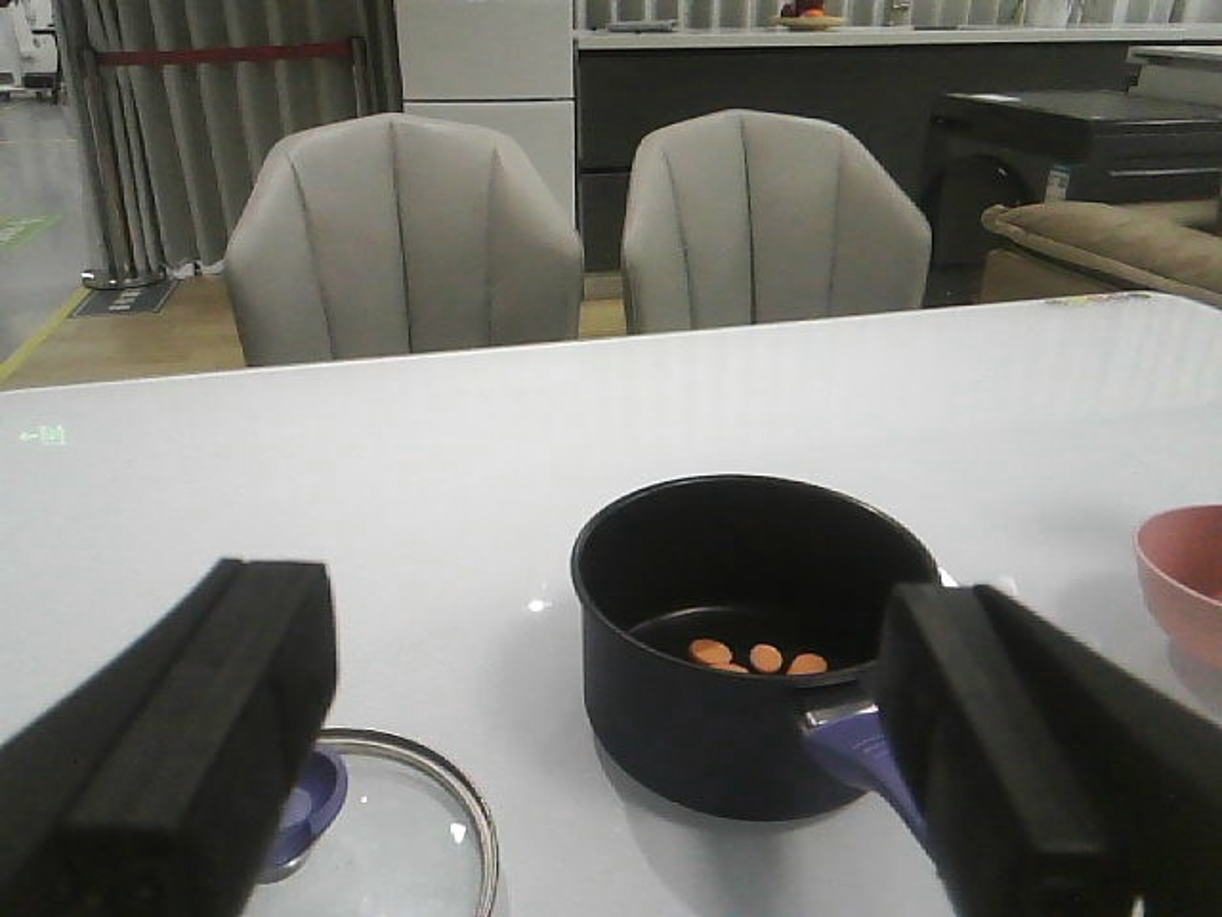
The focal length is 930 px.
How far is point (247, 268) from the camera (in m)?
1.22
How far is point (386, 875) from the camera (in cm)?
38.6
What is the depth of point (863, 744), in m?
0.33
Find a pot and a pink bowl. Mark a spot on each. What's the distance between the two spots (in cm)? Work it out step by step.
Pot: at (739, 562), depth ≈ 52.4 cm
Pink bowl: at (1177, 545), depth ≈ 52.4 cm
Gap across the image ≈ 24.2 cm
Depth gap = 52.4 - 52.4 = 0.0 cm
Total distance = sqrt(gap across the image^2 + depth gap^2) = sqrt(24.2^2 + 0.0^2) = 24.2 cm
